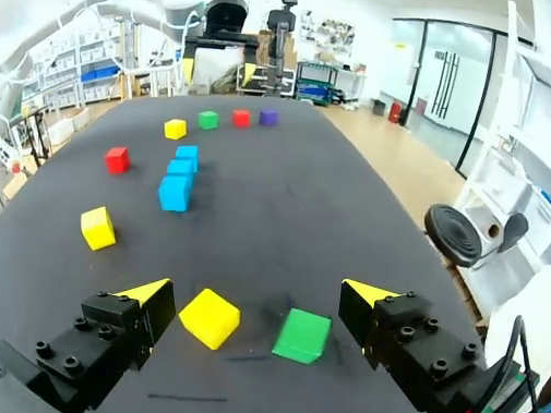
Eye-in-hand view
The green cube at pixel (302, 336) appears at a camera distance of 0.136 m.
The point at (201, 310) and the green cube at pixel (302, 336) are 0.071 m apart.
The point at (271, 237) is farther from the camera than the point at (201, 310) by 0.105 m.
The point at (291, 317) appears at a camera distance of 0.146 m.
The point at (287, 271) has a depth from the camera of 0.213 m.
